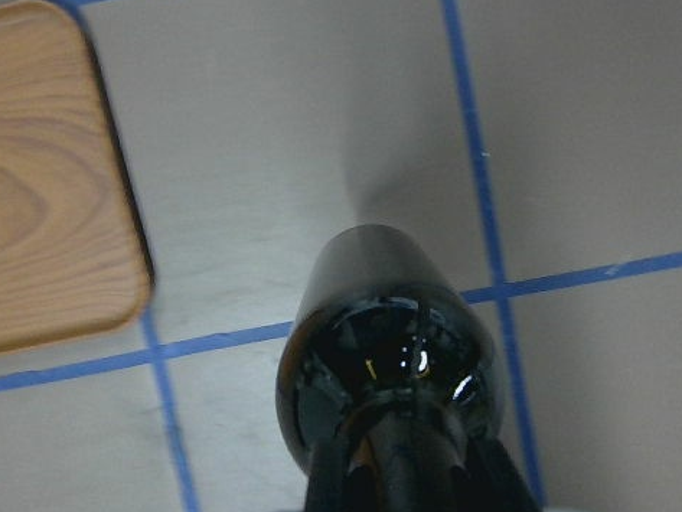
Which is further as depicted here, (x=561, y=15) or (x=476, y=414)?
(x=561, y=15)

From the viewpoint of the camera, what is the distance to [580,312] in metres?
0.449

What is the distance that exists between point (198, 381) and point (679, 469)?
1.118 ft

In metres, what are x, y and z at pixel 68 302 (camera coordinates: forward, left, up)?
(0.461, 0.186, -0.031)

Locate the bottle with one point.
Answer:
(388, 356)

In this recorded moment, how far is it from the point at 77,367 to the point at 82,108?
17.7 cm

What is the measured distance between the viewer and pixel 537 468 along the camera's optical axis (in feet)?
1.530

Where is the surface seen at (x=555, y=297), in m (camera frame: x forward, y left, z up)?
(0.448, -0.145, -0.028)

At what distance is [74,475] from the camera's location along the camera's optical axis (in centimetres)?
48.3

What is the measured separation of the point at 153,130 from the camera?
44.5 centimetres

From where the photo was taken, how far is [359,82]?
434 mm

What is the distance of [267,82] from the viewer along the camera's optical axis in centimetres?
43.7

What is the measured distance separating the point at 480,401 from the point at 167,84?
0.329 m

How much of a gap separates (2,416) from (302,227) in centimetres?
25.2

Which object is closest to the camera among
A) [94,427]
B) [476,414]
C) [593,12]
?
[476,414]

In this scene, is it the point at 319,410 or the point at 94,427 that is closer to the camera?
the point at 319,410

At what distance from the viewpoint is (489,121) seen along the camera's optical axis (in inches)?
17.07

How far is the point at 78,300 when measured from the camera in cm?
46.1
